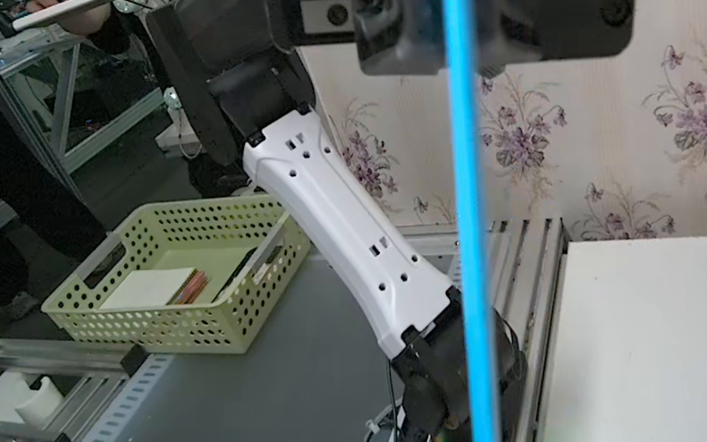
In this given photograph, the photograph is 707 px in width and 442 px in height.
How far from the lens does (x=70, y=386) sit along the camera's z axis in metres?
0.84

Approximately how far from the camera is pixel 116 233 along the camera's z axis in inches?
37.18

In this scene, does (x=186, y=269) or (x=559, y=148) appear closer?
(x=559, y=148)

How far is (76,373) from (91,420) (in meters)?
0.10

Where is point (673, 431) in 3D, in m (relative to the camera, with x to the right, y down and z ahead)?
(0.266, 0.161, 0.483)

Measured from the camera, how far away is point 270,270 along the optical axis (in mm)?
795

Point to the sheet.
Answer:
(462, 184)

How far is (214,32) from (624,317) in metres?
0.46

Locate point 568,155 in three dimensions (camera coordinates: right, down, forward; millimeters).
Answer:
(263, -75, 697)

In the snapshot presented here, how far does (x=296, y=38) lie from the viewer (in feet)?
0.56

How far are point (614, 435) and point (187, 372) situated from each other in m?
0.49

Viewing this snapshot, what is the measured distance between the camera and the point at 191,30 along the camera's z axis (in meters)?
0.43

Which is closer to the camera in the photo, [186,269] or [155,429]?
[155,429]

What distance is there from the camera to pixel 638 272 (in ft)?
2.06

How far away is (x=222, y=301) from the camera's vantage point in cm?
71.2

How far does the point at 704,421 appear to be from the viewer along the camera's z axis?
0.48 metres

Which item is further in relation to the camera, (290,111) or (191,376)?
(191,376)

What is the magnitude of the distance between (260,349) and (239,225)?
0.741 feet
